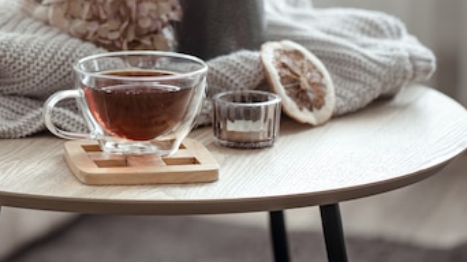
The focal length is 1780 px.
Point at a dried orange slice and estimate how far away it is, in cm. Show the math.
Location: (299, 81)
Endpoints: (271, 41), (327, 120)
Size in the image = √((327 - 271)² + (120 - 41)²) = 97 px
Actual size ≈ 8.0 cm
Distance from the camera = focal length · actual size / size in the image = 1780 · 8.0 / 97 = 146.8 cm
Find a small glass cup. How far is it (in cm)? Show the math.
Location: (134, 100)
Endpoints: (44, 112), (205, 92)
Size in the image = √((205 - 44)² + (112 - 92)²) = 162 px
Actual size ≈ 12.3 cm
Distance from the camera = focal length · actual size / size in the image = 1780 · 12.3 / 162 = 135.1 cm
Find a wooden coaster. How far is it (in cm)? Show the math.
Location: (141, 165)
Endpoints: (67, 164), (217, 167)
Size in the image = √((217 - 67)² + (167 - 164)²) = 150 px
Actual size ≈ 11.2 cm
Distance from the camera = focal length · actual size / size in the image = 1780 · 11.2 / 150 = 132.9 cm
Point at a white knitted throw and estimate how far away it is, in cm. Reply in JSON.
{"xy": [36, 60], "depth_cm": 145.2}
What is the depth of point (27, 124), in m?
1.43
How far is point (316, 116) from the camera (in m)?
1.46
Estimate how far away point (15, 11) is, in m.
1.53
